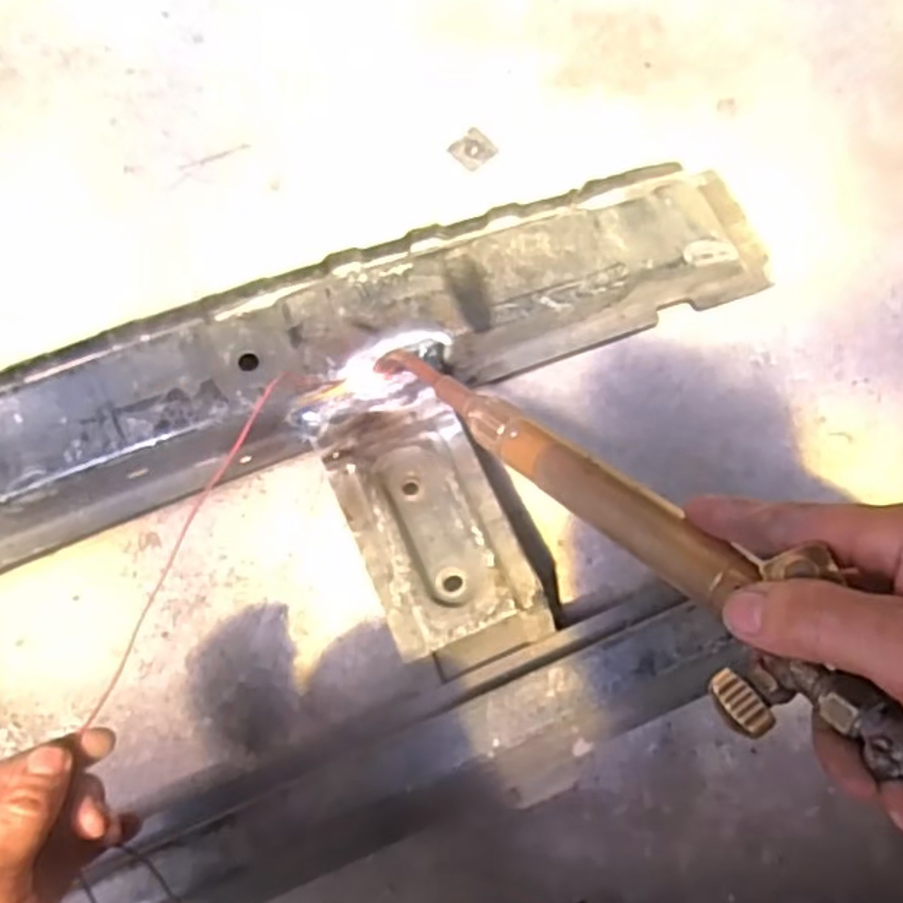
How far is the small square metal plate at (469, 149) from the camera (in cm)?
70.0
